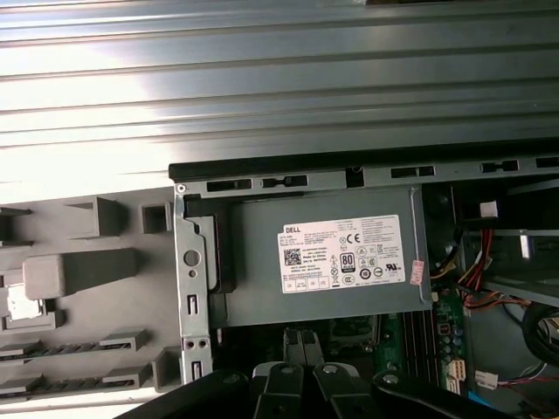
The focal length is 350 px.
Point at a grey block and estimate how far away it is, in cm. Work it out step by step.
Location: (44, 271)
Endpoints: (41, 255), (45, 299)
Span in the image = sqrt((45 - 41)^2 + (299 - 255)^2) = 44 px
Real span ≈ 2.9 cm
Depth = focal length * real span / span in the image = 350 * 2.9 / 44 = 23.1 cm
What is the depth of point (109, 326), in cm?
36.1
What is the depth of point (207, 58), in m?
0.385
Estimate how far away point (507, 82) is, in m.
0.389
